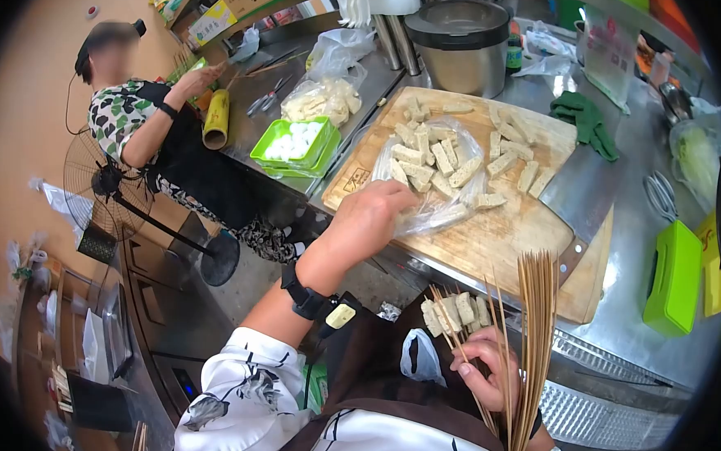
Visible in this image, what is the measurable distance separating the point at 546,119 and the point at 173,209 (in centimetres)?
183.3

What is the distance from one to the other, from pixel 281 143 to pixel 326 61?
31.3 centimetres

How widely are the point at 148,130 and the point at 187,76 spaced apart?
19.1cm

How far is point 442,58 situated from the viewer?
415mm

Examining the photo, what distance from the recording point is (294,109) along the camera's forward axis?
53.6 cm

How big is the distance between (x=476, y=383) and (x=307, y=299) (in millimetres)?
224

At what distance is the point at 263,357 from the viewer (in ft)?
0.853

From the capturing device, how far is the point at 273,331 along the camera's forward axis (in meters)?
0.289

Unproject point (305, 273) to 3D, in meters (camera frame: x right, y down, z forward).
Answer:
(-0.063, 0.056, 0.283)

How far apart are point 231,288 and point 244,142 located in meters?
1.209

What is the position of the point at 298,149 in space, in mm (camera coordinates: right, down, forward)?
(-123, -150, 474)

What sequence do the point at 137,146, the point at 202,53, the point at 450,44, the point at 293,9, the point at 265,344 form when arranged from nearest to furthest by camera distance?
the point at 265,344 < the point at 450,44 < the point at 137,146 < the point at 202,53 < the point at 293,9

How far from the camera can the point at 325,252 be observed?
0.282 m

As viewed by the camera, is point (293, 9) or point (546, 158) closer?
point (546, 158)

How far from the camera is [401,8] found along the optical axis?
13.77 inches

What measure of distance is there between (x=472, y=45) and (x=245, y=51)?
1.454 metres

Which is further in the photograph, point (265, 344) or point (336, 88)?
point (336, 88)

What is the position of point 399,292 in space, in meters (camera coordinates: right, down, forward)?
(0.182, 0.316, 1.155)

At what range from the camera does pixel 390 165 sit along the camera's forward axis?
1.223 ft

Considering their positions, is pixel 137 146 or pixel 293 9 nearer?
pixel 137 146

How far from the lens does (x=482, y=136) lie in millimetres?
392

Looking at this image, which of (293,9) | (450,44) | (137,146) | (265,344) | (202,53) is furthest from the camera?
(293,9)

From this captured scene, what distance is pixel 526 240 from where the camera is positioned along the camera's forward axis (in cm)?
29.4
